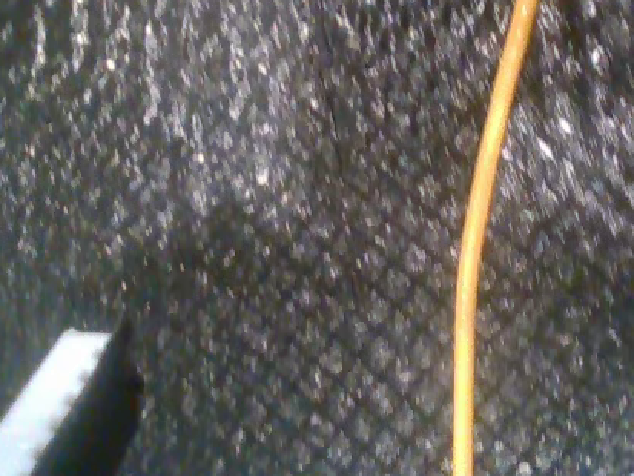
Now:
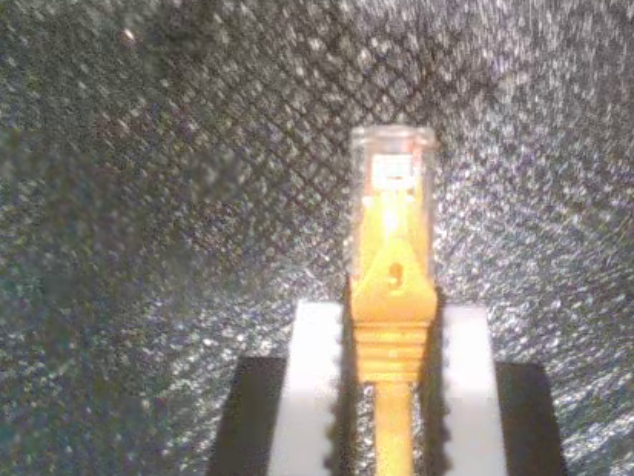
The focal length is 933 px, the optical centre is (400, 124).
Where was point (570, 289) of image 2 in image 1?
out of view
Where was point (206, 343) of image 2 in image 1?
out of view
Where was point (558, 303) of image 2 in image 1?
out of view
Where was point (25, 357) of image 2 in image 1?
out of view
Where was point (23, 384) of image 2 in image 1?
out of view
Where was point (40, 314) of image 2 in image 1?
out of view
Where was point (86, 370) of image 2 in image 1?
out of view
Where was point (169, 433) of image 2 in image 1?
out of view
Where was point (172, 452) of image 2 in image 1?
out of view
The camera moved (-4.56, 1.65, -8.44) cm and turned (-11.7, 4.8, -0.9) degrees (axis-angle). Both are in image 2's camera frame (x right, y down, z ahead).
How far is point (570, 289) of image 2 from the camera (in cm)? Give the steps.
In image 1: out of view, so can't triangulate
Depth by eye: about 37.2 cm
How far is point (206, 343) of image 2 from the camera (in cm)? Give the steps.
In image 1: out of view, so can't triangulate
Depth by eye: about 36.5 cm
